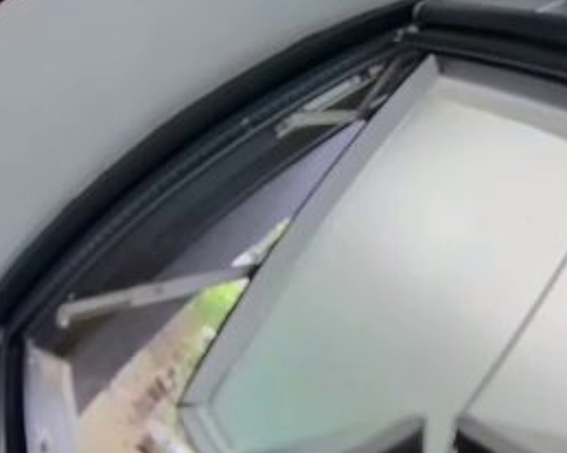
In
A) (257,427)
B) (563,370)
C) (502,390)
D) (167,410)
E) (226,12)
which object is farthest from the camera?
(167,410)

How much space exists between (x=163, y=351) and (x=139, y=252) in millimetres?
1987

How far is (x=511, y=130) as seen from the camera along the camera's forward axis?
1.292ft

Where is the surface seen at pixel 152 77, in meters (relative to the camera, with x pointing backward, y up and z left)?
(-0.453, 0.192, 0.183)

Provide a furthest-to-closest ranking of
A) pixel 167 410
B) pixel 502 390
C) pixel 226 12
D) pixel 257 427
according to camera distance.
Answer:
1. pixel 167 410
2. pixel 257 427
3. pixel 226 12
4. pixel 502 390

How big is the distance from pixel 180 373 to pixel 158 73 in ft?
6.57

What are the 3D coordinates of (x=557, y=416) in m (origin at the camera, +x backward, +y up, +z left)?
(-0.218, -0.198, -0.256)

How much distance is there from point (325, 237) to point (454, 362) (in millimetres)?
298

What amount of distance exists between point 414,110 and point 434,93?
4.9 cm

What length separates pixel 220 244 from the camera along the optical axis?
0.58 metres

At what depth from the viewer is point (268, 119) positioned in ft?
1.51

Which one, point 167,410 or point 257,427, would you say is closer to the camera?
point 257,427

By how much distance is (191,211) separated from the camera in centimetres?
50.8

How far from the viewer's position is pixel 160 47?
0.44 m

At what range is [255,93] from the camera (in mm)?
476

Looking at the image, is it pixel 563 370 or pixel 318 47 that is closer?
pixel 563 370

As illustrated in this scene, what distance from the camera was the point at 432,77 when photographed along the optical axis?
0.53 meters

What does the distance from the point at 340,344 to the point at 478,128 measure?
0.39m

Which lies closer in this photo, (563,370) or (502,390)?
(563,370)

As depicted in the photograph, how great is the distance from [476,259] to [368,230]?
0.18 m

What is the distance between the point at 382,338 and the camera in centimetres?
40.8

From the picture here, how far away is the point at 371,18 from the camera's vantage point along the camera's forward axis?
0.49 metres

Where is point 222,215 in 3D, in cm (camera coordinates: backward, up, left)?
(-54.7, 1.7, 9.5)
